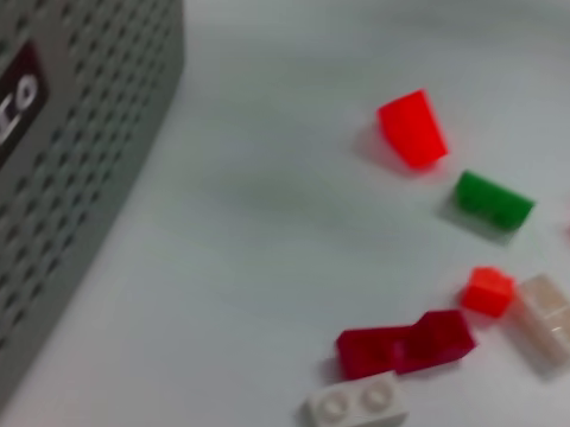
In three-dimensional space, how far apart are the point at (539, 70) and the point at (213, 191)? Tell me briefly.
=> The distance is about 7.3 inches.
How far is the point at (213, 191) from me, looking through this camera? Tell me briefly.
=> The point at (213, 191) sits about 12.3 inches away.
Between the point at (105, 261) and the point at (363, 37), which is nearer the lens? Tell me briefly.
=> Should be the point at (105, 261).
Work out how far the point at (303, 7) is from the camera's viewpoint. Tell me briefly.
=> Its depth is about 15.6 inches.
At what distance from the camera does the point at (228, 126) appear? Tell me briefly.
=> I'd estimate 13.3 inches.
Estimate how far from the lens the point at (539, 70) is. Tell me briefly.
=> 14.8 inches.
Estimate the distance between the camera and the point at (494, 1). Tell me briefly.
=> About 16.2 inches.
